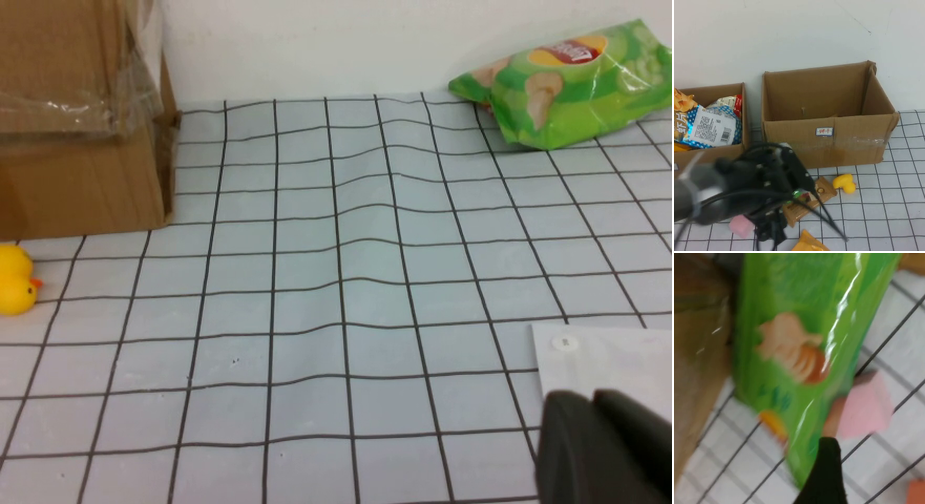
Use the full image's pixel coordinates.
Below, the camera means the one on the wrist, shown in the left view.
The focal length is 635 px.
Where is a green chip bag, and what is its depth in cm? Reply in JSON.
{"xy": [566, 85], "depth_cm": 56.3}
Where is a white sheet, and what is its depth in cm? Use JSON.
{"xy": [608, 358], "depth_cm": 42.2}
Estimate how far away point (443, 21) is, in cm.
62.0
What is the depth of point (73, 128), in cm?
42.2
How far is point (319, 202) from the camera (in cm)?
54.6
